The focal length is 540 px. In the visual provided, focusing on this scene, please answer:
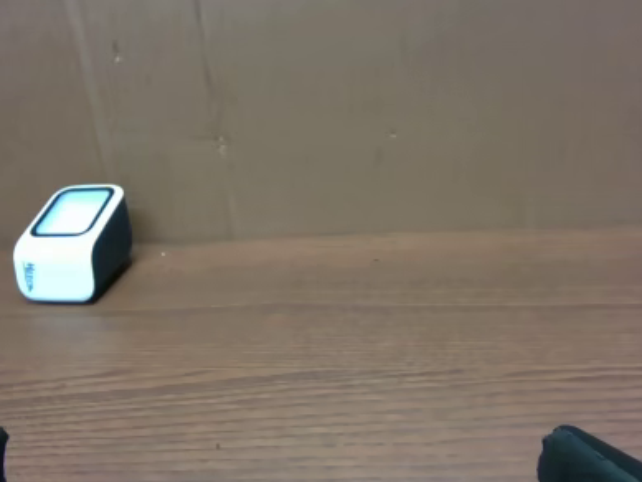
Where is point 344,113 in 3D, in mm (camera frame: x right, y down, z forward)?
(24, -139, 589)

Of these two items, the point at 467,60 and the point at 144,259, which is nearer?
the point at 467,60

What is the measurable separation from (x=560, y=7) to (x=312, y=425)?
1.510ft

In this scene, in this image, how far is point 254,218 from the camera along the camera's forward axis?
25.32 inches

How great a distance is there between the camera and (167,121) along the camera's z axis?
0.603 m

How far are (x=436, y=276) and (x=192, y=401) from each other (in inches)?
10.64

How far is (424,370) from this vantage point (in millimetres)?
401

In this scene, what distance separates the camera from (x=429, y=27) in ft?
1.810

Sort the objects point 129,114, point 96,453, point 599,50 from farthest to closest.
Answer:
point 129,114 > point 599,50 > point 96,453

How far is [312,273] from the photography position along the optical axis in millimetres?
557

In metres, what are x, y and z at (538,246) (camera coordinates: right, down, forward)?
(0.228, 0.007, 0.579)

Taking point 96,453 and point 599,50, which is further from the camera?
point 599,50

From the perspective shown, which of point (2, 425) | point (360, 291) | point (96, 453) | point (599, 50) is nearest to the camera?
point (96, 453)

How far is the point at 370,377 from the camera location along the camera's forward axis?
0.398 m

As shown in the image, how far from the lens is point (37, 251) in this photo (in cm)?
51.3

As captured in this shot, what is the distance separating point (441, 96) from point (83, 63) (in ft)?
1.291

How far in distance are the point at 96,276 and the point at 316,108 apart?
292mm

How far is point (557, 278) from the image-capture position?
51.7 centimetres

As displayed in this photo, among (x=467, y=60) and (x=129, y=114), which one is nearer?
(x=467, y=60)

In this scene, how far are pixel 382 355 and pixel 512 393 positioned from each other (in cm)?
9.8

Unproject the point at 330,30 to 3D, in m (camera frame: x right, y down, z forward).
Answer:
(0.009, -0.216, 0.558)

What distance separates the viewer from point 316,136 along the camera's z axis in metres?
0.601

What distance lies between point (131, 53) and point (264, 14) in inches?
6.05
